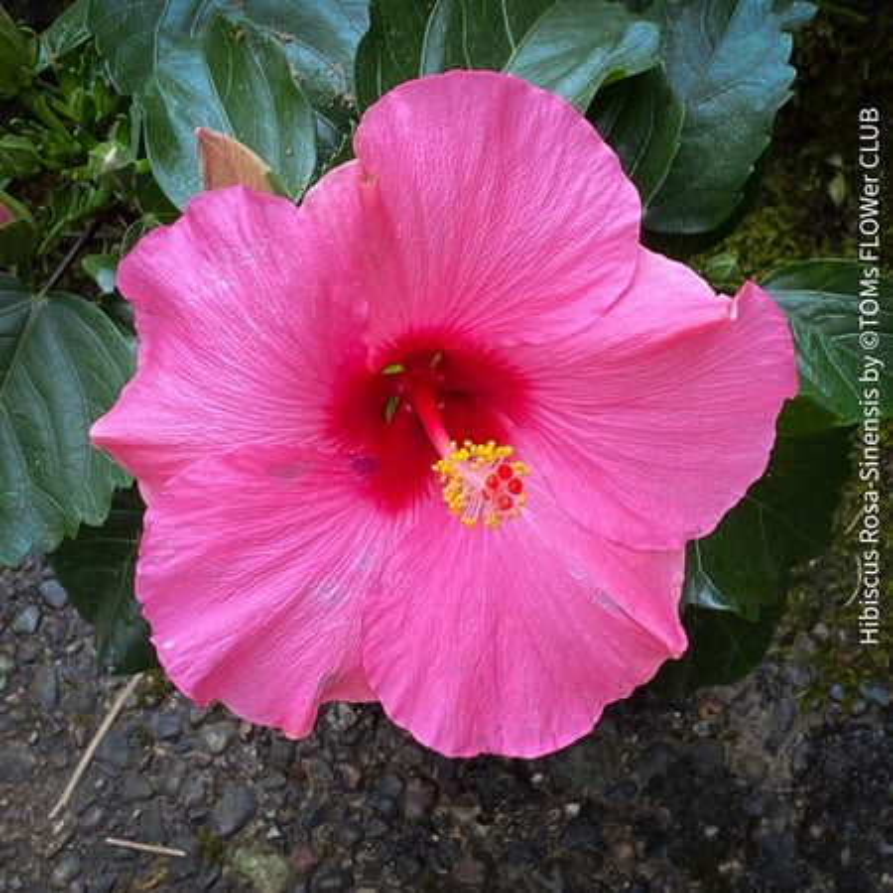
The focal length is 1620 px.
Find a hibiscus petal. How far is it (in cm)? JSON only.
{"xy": [479, 211], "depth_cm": 28.6}
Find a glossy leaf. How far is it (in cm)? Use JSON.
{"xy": [770, 526], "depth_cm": 40.4}
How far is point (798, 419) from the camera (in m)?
0.356
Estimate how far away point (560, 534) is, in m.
0.311
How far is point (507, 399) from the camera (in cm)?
31.9
